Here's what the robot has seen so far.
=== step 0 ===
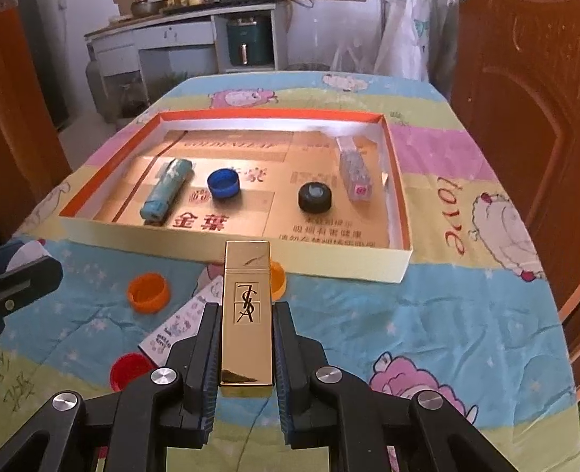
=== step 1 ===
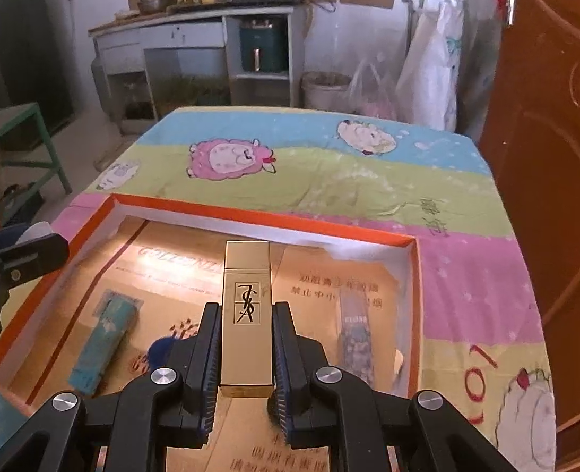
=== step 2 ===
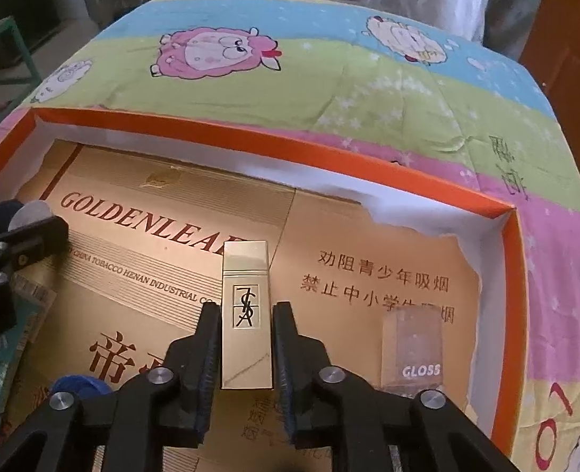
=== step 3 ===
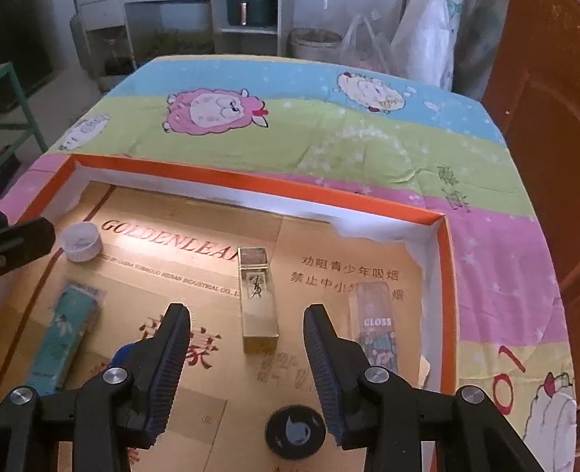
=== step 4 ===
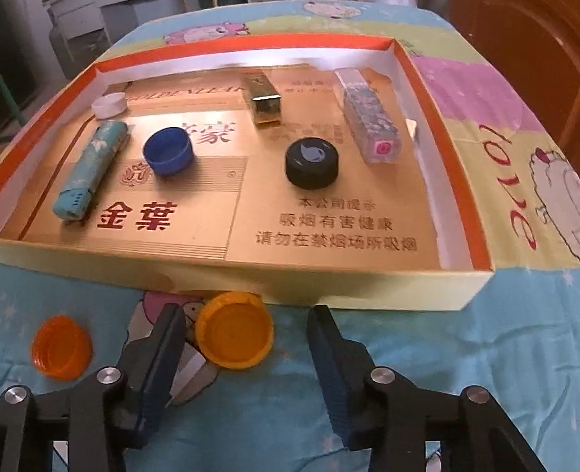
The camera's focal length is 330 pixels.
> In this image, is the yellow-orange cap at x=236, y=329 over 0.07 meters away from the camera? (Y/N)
Y.
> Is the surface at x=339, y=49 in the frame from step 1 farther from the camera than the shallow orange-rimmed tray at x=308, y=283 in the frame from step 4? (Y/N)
Y.
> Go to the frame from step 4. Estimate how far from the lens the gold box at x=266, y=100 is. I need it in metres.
0.192
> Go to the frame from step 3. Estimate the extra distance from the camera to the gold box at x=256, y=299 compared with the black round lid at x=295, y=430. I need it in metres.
0.035
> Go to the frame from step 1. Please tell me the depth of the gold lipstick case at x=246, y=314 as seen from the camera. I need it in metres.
0.110
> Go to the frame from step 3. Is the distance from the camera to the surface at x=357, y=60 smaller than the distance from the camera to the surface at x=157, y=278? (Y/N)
N.
